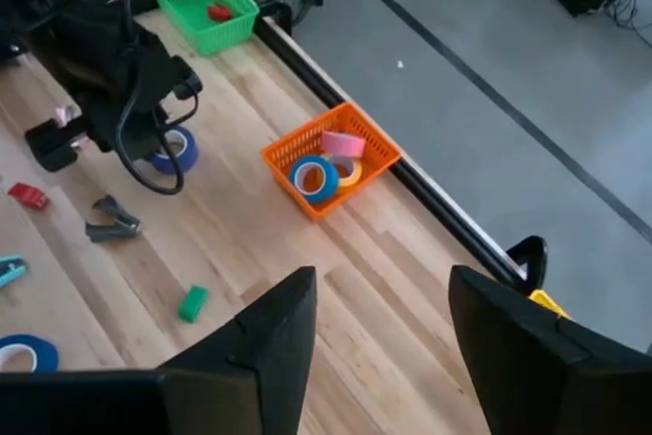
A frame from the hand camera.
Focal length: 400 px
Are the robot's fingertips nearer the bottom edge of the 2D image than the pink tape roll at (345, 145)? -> Yes.
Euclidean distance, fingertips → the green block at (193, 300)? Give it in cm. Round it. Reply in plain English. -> The green block at (193, 300) is located 39 cm from the end effector's fingertips.
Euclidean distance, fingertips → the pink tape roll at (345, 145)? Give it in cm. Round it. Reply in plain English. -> The pink tape roll at (345, 145) is located 44 cm from the end effector's fingertips.
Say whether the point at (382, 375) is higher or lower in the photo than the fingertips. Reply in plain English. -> In the photo, the point at (382, 375) appears lower than the fingertips.
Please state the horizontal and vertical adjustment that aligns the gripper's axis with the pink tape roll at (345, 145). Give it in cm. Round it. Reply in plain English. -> Aligning the claw with the pink tape roll at (345, 145) in the gripper's own frame takes 2 cm to the left and 5 cm down.
